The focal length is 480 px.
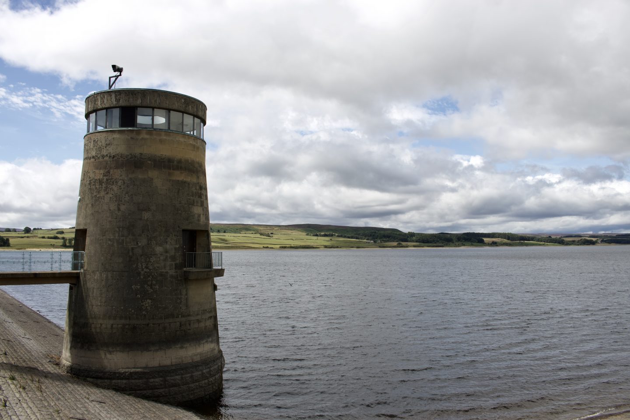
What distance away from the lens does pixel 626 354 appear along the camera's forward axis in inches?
1182

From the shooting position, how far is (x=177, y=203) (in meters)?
18.1

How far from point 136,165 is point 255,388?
12.0 metres

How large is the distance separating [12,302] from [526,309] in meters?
48.9

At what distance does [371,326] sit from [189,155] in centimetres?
2435

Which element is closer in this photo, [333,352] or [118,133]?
[118,133]

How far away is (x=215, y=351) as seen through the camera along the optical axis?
19.1 m

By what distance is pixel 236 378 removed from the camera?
78.7 feet

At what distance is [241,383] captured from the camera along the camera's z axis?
2319cm

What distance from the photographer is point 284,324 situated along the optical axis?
38.5 meters

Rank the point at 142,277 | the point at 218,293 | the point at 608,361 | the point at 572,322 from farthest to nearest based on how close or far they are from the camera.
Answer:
1. the point at 218,293
2. the point at 572,322
3. the point at 608,361
4. the point at 142,277

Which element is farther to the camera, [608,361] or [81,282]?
[608,361]

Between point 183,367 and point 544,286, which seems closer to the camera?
point 183,367

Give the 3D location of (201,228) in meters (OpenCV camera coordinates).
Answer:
(-4.50, 0.72, 18.84)

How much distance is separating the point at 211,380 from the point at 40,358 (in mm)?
9200

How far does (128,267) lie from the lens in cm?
1730

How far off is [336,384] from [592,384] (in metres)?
13.1

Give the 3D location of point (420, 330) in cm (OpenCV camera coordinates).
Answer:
(816, 931, 3684)

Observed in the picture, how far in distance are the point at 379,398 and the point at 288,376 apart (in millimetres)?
5215

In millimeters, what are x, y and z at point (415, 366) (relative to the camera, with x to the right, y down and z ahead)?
(5720, 8910, 27172)

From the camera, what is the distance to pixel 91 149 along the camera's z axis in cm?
1831

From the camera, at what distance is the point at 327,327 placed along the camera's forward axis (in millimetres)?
37500

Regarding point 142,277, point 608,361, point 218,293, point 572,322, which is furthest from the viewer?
point 218,293
